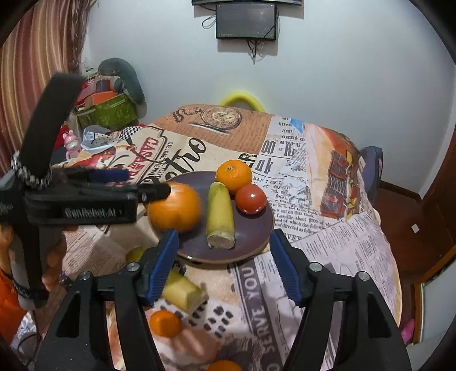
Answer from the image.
width of the yellow-green cut stalk at <221, 221>? -> 1.3 in or so.
width of the tomato at <250, 199>? -> 1.8 in or so.
Distance of the dark round plate from the lens? -> Maybe 9.8 in.
please estimate depth for the tomato at <250, 199> -> The depth is 10.4 in.
